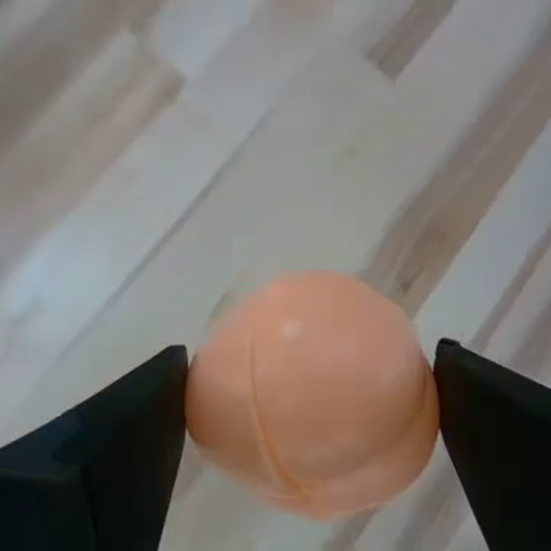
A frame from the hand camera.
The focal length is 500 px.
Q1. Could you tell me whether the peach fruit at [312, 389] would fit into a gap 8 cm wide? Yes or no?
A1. Yes.

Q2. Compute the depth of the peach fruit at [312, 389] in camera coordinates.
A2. About 0.088 m.

